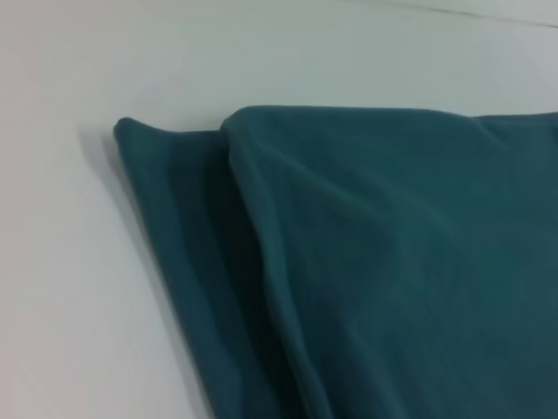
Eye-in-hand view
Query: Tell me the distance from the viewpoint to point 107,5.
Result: 33.1 cm.
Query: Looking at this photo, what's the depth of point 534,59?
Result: 49.6 cm.
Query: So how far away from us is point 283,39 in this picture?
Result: 37.6 cm.
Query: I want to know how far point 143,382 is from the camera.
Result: 21.5 cm.
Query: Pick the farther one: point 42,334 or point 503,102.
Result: Point 503,102.
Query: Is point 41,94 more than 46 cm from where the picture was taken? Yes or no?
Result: No.
